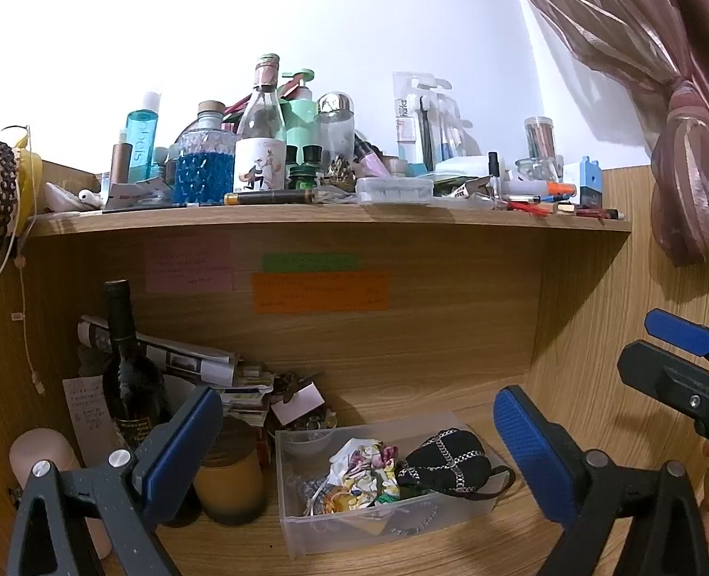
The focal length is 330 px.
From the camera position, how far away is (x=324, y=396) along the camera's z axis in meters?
0.515

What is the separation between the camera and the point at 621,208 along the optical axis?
0.355 meters

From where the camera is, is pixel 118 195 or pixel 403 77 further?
pixel 403 77

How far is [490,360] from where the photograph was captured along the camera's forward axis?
1.869 ft

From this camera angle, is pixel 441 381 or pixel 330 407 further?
pixel 441 381

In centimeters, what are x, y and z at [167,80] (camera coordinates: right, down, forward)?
(-31.0, -34.4, 39.7)

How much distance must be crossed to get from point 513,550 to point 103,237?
2.282 feet

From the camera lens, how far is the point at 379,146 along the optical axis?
0.491 metres

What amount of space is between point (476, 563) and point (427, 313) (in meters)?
0.384

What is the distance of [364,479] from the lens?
0.295m

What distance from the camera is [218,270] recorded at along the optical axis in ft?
1.488

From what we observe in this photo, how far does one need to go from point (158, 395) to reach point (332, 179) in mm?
275

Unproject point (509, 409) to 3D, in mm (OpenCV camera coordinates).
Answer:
(51, 40, 95)

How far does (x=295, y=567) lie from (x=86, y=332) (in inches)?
14.17

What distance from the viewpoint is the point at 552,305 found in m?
0.528

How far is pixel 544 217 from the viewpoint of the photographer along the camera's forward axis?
0.303m

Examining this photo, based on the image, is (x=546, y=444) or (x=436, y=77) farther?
(x=436, y=77)

